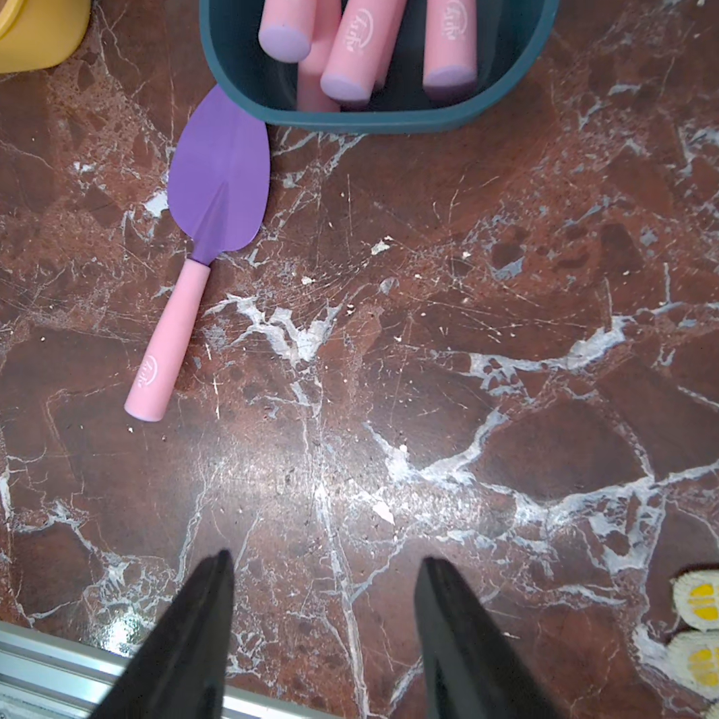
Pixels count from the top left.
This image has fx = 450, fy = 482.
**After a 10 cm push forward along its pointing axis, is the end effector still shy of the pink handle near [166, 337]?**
Yes.

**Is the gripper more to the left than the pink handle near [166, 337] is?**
No.

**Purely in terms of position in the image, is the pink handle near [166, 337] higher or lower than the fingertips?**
Higher.

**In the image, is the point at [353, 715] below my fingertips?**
Yes.

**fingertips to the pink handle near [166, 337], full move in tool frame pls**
Left: 10.4 cm, down: 5.5 cm, forward: 19.5 cm.

